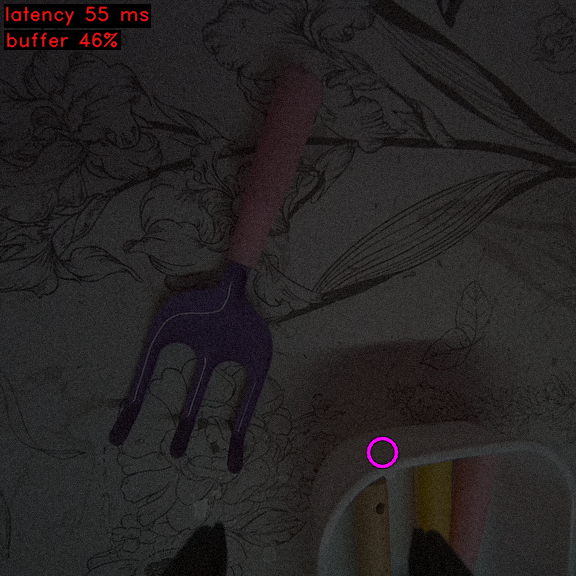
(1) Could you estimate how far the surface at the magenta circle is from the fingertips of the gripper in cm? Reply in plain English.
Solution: 12.6 centimeters, roughly.
